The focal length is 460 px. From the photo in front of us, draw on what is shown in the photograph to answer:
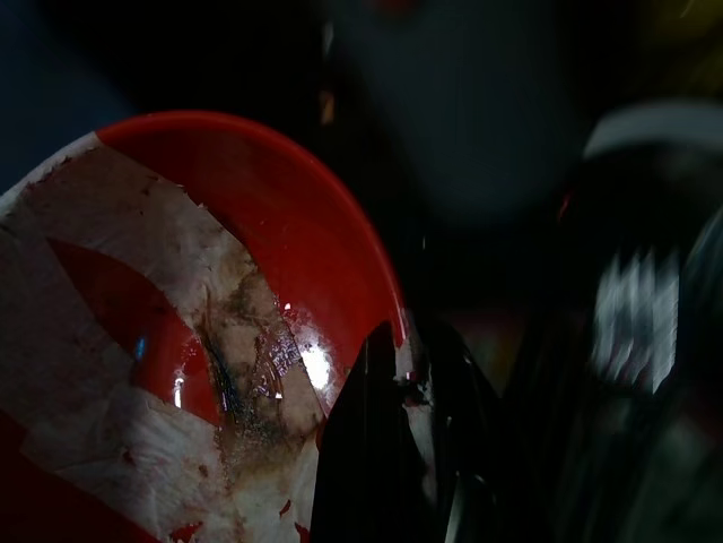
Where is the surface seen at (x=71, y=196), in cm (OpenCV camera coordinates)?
(-8.8, -2.2, 13.7)

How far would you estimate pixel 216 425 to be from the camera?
0.152 meters

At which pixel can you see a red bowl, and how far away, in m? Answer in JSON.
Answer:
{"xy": [227, 260], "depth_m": 0.154}

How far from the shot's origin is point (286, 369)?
16.0 centimetres

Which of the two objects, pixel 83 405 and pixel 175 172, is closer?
pixel 175 172

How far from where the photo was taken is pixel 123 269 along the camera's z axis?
0.158 m

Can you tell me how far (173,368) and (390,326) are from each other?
0.337 feet

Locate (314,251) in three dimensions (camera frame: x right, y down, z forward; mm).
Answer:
(-15, -6, 136)

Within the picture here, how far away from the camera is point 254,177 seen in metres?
0.128

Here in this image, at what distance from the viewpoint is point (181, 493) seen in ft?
0.502

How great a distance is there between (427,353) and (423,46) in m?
0.200

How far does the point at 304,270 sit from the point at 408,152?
0.168 metres

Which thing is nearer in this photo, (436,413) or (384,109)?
(436,413)

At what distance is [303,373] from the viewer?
16.1cm

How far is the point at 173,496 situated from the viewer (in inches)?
6.11

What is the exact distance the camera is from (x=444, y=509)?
0.073 meters

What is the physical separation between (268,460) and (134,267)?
0.080 metres

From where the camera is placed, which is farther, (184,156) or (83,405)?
(83,405)
